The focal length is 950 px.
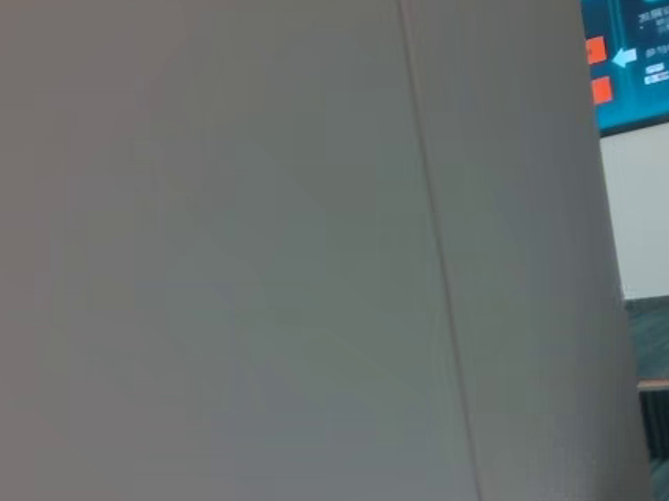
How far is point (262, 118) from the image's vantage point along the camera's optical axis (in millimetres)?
472

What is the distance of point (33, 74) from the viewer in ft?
1.212

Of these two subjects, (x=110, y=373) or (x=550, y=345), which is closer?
(x=110, y=373)

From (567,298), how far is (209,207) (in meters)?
0.398

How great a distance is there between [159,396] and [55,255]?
7.7 centimetres

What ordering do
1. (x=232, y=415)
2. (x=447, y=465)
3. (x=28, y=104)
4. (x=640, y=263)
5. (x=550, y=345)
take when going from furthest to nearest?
(x=640, y=263) > (x=550, y=345) > (x=447, y=465) > (x=232, y=415) > (x=28, y=104)

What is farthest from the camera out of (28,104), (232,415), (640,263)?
(640,263)

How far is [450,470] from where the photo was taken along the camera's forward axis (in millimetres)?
584

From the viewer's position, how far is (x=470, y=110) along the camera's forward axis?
64.8 centimetres

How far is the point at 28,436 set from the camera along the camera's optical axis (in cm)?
35.4

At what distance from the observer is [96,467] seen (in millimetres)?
375

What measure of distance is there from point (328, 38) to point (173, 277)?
0.178m

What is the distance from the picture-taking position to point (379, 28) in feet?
1.851

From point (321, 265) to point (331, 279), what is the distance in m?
0.010

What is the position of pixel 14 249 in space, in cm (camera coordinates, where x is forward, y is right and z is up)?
(35.6, -11.9, 0.0)

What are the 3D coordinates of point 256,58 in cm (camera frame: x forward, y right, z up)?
(47.3, -3.8, 9.4)

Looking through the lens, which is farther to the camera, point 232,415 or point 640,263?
point 640,263

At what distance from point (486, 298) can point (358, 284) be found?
0.481ft

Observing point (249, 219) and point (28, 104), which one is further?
point (249, 219)

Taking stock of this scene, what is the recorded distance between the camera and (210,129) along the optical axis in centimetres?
44.3

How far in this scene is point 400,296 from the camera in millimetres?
556

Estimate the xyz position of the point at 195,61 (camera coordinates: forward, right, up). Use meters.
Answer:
(0.439, -0.064, 0.086)

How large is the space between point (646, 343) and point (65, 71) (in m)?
3.475
